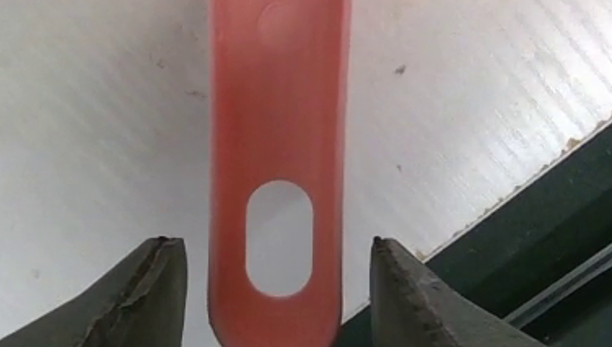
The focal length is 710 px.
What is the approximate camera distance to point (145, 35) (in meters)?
0.17

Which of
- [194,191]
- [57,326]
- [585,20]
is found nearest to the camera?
[57,326]

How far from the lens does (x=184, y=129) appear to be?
17.3 cm

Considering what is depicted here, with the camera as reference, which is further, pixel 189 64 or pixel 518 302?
pixel 518 302

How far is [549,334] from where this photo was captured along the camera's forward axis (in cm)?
18.6

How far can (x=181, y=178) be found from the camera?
177 mm

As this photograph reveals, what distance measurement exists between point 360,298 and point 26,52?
0.10m

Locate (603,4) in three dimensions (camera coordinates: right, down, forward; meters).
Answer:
(0.065, -0.037, 0.155)

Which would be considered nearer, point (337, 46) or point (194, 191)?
point (337, 46)

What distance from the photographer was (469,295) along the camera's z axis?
0.19m

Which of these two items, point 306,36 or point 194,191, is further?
point 194,191

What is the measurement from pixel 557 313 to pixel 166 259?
0.11 meters

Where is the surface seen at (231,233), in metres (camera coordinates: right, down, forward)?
(-0.013, 0.012, 0.134)

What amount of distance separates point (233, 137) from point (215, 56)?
0.01 m

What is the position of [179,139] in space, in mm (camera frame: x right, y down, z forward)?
(-30, -8, 174)

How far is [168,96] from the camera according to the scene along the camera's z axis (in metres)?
0.17

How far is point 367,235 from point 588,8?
0.238ft

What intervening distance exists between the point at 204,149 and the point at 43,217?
49 millimetres

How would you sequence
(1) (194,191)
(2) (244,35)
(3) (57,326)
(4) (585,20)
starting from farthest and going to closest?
(1) (194,191) > (4) (585,20) > (2) (244,35) > (3) (57,326)

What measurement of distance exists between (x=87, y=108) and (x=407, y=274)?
0.10 meters

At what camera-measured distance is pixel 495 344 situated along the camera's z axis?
0.09 metres

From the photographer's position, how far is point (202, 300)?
188 millimetres

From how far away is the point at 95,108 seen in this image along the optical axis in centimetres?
17.3
